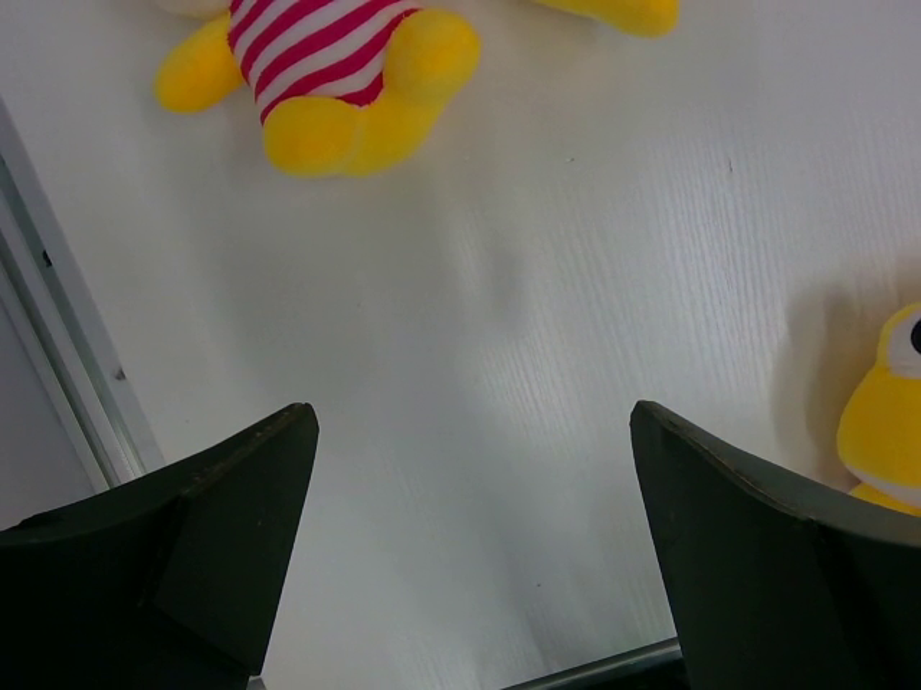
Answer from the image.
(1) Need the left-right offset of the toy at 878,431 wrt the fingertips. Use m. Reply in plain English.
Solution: My estimate is 0.210 metres right.
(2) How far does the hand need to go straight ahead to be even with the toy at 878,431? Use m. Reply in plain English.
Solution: Something like 0.071 metres.
